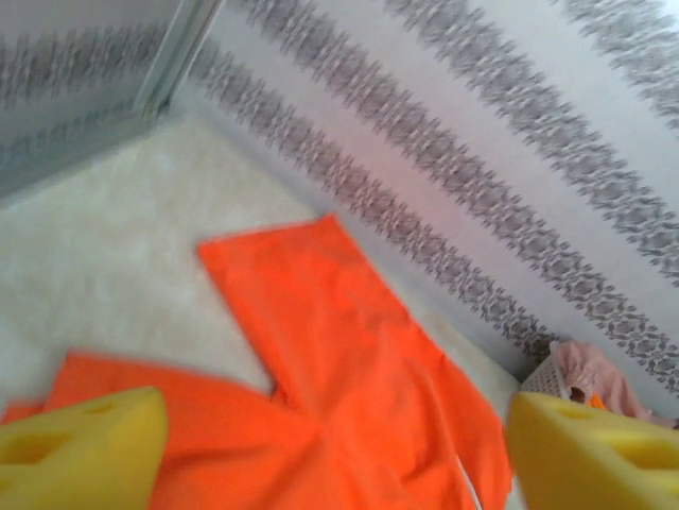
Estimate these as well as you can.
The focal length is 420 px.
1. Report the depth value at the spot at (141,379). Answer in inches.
I'd estimate 13.8 in.
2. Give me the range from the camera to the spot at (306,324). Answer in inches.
It's 20.3 in away.
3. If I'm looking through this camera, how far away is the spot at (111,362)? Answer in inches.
It's about 13.6 in away.
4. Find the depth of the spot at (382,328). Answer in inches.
The camera is 23.2 in from the spot at (382,328).
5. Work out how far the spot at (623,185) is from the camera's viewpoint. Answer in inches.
The depth is 24.2 in.
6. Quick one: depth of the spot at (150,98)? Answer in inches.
Its depth is about 25.6 in.
